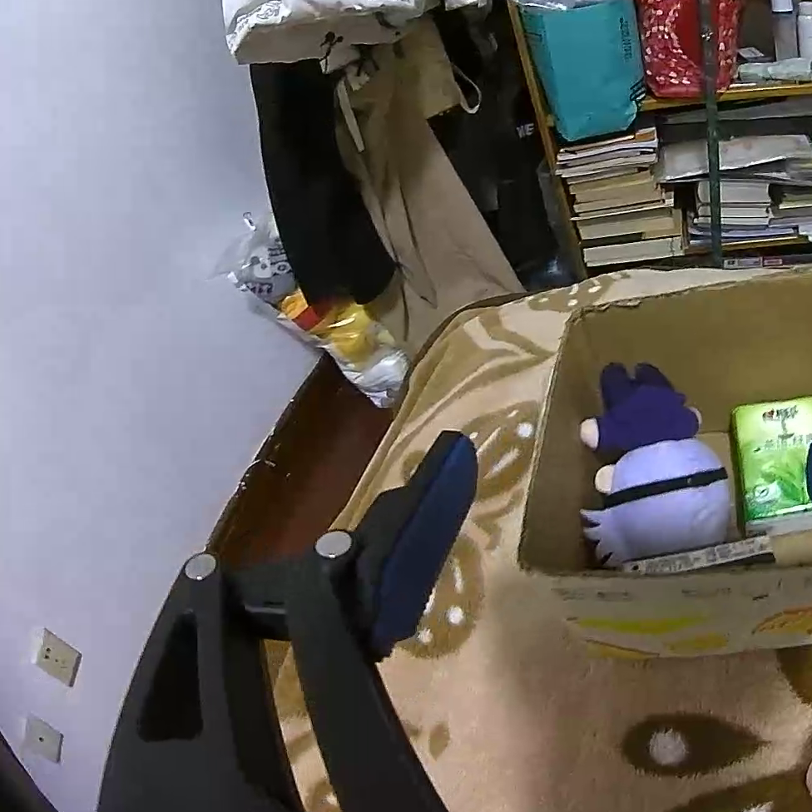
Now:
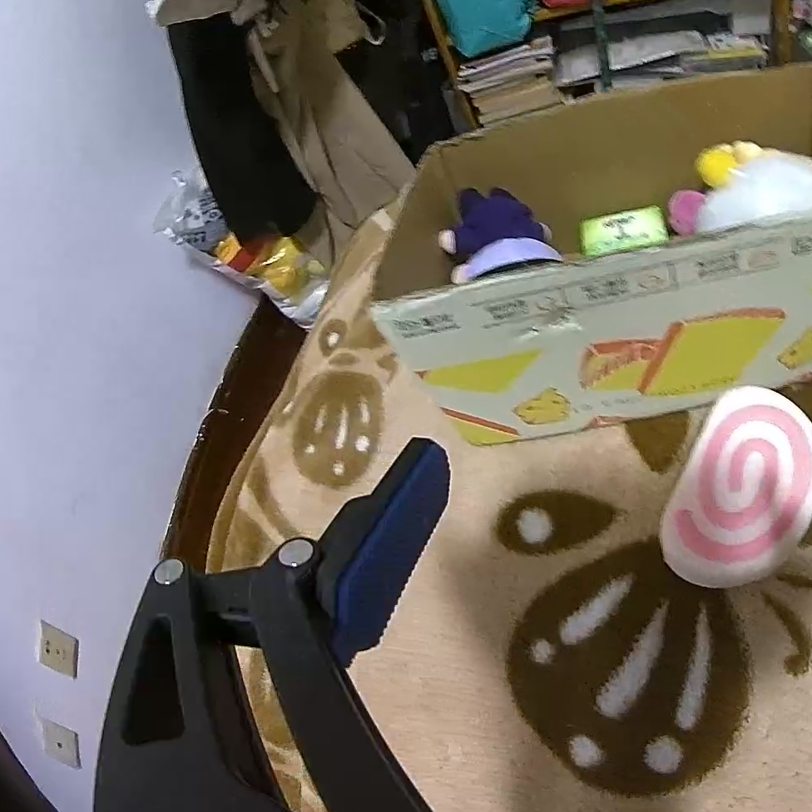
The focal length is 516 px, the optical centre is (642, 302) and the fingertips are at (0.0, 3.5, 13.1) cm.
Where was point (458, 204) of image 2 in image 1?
[601, 382]
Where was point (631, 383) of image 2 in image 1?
[802, 628]
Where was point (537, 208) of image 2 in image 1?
[691, 392]
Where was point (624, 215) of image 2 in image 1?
[786, 406]
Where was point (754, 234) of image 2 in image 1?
out of view
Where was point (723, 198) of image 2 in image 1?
out of view
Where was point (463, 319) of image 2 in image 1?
[644, 595]
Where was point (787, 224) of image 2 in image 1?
out of view
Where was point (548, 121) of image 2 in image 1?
[711, 295]
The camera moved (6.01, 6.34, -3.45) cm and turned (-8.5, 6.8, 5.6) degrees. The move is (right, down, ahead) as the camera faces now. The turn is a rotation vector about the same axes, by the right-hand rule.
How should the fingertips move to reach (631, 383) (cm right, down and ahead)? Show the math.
Same point in image 1: (802, 628)
Lens distortion: too large to triangulate
Estimated depth: about 23.0 cm
Right of the camera = (x - centre x) * depth / focal length = (631 - 642) * 23.0 / 516 = -0.5 cm
Down from the camera = (y - centre y) * depth / focal length = (383 - 302) * 23.0 / 516 = 3.6 cm
Offset = (right, down, depth) - fingertips = (-0.5, 3.6, 23.0) - (0.0, 3.5, 13.1) = (-0.5, 0.1, 9.9) cm
Between the fingers? no
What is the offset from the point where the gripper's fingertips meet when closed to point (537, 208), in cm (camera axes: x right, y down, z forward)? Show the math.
Same point in image 1: (691, 392)
Lens distortion: small
Corrected for the turn = (691, 392) rotated by (8.5, -6.8, -5.6) degrees = (634, 312)
Parallax in y = 312 - 208 = 104 px
Pixels from centre = 312 - 302 = 10 px
Depth = (focal length * move down - pixels from centre * move ahead) / parallax = (516 * 6.34 - 10 * (-3.45)) / 104 = (3271.44 - (-34.5)) / 104 = 3305.94 / 104 = 31.8 cm
Right of the camera: about -6.6 cm
Down from the camera: about -5.9 cm
Offset = (right, down, depth) - fingertips = (-6.6, -5.9, 31.8) - (0.0, 3.5, 13.1) = (-6.6, -9.4, 18.7) cm
Between the fingers? no
